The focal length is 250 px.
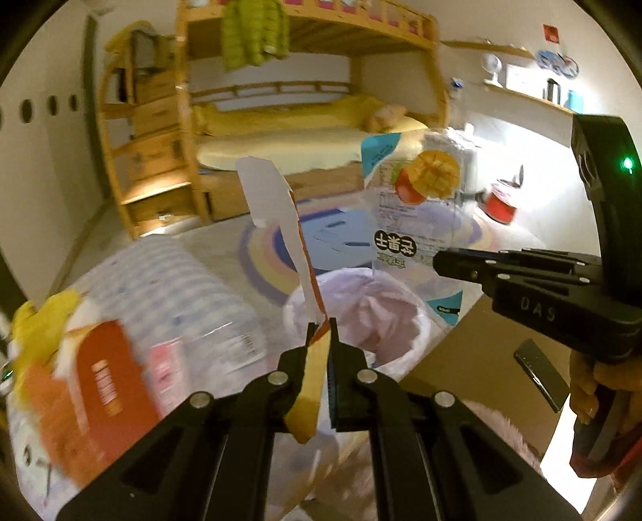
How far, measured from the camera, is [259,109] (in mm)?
2125

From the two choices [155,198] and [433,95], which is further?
[433,95]

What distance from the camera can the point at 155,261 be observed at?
0.320 metres

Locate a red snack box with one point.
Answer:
[299, 257]

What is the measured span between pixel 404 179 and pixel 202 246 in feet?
3.717

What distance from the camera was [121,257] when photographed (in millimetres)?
331

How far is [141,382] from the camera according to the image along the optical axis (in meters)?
0.151

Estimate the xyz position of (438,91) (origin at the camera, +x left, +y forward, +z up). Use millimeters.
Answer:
(-989, 1482, 1495)

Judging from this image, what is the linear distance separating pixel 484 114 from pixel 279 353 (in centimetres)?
206.9

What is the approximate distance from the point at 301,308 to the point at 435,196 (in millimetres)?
373

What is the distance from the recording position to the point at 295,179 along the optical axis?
1.331m

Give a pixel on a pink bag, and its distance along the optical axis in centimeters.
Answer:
(373,317), 56.4 centimeters

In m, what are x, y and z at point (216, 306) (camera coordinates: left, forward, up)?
(0.116, 0.258, -0.040)

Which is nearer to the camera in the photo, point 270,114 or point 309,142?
point 309,142

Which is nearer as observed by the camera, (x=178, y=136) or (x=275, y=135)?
(x=178, y=136)

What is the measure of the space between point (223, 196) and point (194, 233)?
25.3cm

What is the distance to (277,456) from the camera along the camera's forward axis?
14.0 cm

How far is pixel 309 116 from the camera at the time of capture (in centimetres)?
202.3

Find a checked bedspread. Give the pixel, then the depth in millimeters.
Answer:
(173, 281), 286 millimeters

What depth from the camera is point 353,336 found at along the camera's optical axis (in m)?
0.609
